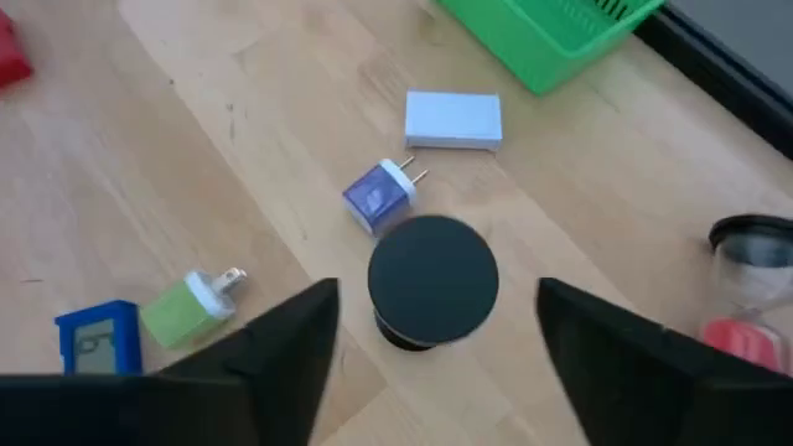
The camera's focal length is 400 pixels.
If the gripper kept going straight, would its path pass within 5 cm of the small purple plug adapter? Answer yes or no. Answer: yes
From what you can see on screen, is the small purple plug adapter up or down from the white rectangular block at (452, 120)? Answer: down
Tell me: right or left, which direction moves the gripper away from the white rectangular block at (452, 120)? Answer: left
